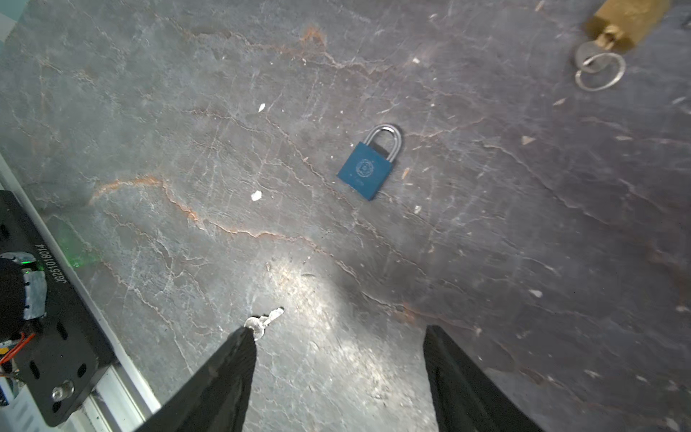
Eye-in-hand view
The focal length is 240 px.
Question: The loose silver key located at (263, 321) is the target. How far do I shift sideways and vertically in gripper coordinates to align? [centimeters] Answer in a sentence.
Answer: To line the gripper up with the loose silver key located at (263, 321) in its own frame, it should move 4.8 centimetres to the left and 4.6 centimetres down.

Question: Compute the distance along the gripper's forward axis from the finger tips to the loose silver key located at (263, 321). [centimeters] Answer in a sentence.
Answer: Projected onto the approach axis, the distance from the fingertips to the loose silver key located at (263, 321) comes to 4.9 centimetres.

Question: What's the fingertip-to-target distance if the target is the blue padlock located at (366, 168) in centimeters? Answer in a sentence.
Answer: Distance from the claw tips to the blue padlock located at (366, 168) is estimated at 8.7 centimetres.

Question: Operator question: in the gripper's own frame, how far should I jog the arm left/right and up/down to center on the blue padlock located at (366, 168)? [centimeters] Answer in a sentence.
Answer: In gripper coordinates, pointing the fingers straight at the blue padlock located at (366, 168) calls for a shift of 1.7 centimetres to the right and 4.3 centimetres up.

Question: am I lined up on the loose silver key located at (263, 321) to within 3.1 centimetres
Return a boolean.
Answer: False

